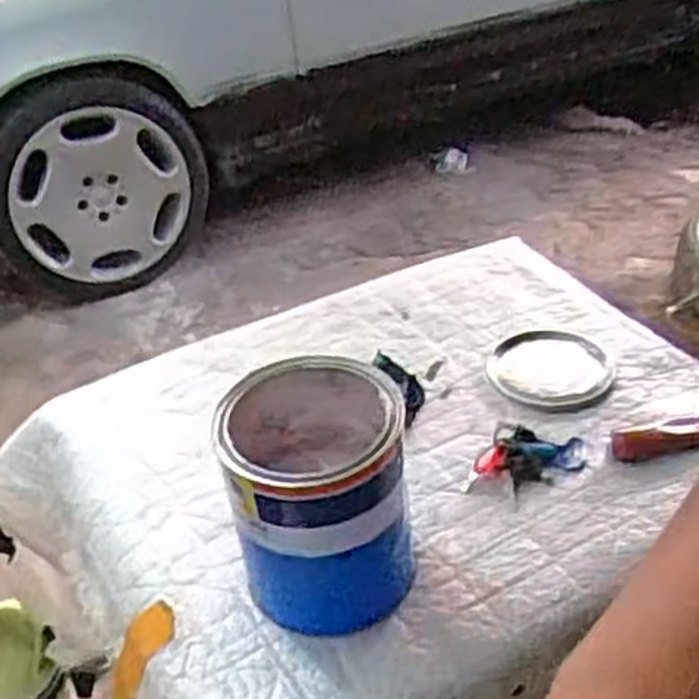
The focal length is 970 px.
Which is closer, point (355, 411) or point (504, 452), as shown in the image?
point (355, 411)

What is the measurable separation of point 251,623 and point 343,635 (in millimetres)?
90

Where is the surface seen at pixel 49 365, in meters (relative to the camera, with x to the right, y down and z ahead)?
(-0.804, 0.046, 2.636)

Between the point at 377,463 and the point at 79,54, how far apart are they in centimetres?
223.7

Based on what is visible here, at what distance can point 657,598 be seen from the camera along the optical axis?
0.40 metres

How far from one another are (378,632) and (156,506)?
0.981ft

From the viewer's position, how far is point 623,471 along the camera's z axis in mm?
1040

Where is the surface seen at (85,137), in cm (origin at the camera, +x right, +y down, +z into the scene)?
(-72.4, -58.2, 273.4)

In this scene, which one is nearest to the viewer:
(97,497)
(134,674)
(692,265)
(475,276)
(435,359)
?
(134,674)

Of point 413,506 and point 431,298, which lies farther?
point 431,298

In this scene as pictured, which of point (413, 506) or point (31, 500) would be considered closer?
point (413, 506)

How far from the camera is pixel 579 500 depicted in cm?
100.6

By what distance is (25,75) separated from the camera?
8.544 ft

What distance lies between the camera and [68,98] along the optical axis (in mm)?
2715

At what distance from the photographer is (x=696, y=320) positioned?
2522mm

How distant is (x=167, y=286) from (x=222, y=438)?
2.16m

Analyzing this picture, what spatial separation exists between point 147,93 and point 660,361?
2029 millimetres

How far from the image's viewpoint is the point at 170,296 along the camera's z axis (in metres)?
2.90

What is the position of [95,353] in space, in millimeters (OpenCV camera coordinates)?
(-705, 15, 2738)

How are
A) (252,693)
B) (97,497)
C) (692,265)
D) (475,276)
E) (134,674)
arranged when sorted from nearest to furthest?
(252,693), (134,674), (97,497), (475,276), (692,265)

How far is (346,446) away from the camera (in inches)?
37.08

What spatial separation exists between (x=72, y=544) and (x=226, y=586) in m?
0.26

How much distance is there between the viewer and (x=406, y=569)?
0.94m
